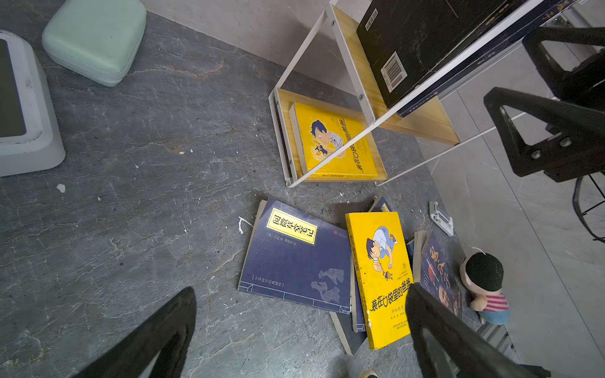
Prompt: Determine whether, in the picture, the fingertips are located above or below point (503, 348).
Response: Above.

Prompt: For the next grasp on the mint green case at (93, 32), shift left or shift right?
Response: Left.

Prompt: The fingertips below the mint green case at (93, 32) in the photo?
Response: Yes.

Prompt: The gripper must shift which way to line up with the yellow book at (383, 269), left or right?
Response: Right.

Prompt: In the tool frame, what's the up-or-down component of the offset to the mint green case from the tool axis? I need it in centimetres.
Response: Up: 12.4 centimetres.

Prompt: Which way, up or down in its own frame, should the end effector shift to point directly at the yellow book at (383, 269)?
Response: Down.

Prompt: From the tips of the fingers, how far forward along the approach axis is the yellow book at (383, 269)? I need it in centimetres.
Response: 23.2 centimetres.

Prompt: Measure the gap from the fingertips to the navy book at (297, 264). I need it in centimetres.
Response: 25.5 centimetres.

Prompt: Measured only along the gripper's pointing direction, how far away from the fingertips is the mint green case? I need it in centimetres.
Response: 26.6 centimetres.

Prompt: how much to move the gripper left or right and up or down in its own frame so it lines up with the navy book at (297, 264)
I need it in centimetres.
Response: Left: 0.5 centimetres and down: 17.7 centimetres.

